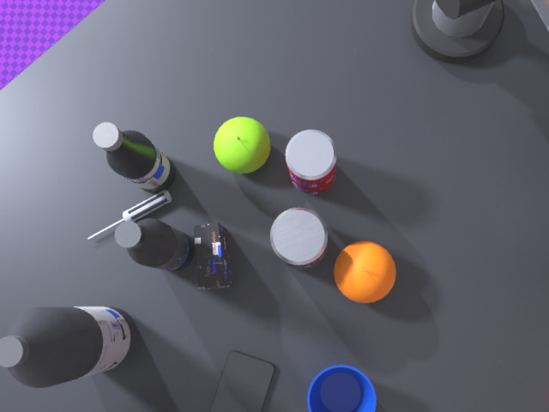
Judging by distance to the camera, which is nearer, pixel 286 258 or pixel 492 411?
pixel 286 258

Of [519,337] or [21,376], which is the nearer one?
[21,376]

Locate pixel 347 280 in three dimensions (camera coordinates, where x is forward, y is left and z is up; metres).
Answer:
(0.897, -0.096, -0.097)

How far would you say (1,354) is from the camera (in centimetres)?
67.4

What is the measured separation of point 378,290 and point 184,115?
386 mm

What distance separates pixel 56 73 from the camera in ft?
3.431

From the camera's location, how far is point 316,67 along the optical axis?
1.015 meters

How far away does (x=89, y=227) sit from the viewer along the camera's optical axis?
1.006 metres

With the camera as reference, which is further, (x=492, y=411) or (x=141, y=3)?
(x=141, y=3)

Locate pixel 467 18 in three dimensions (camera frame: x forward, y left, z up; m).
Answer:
(0.904, -0.256, 0.248)

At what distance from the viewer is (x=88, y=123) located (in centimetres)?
103.0

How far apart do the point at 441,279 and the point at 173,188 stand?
0.406 m

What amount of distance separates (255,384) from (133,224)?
12.57 inches

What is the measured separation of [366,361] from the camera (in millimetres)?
947

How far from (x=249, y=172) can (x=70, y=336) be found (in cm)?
37.0

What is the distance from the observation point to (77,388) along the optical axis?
3.193ft

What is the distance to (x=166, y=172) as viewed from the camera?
37.65 inches
